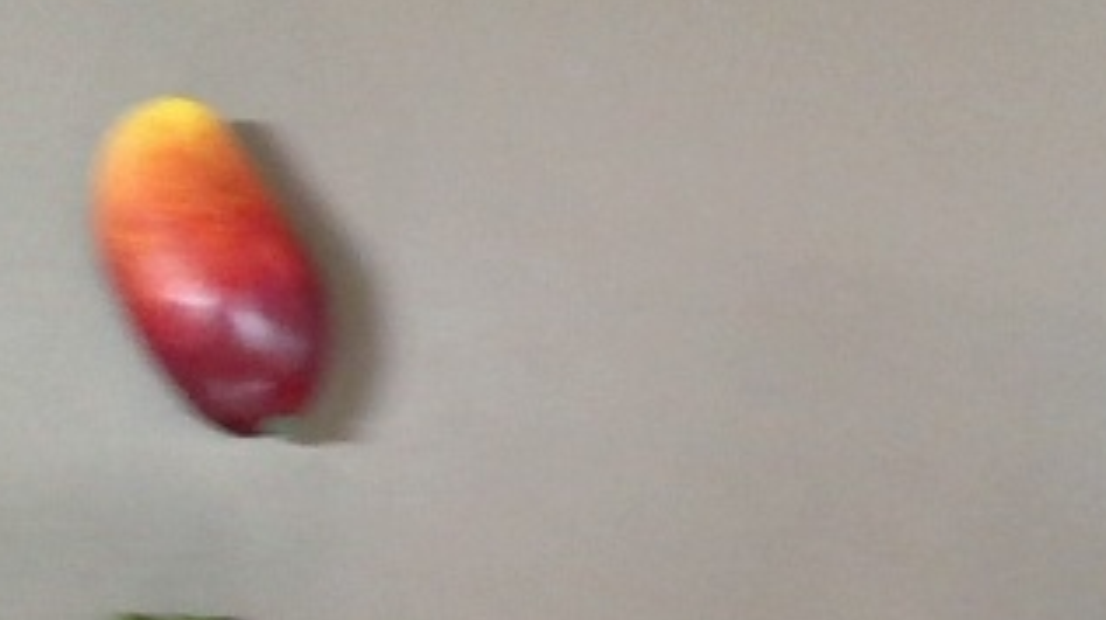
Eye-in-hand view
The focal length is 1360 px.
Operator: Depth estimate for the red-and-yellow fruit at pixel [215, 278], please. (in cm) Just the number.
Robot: 44.5
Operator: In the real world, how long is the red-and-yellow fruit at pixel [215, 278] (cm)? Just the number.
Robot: 11.9
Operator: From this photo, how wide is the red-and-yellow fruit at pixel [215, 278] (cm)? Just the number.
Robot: 6.0
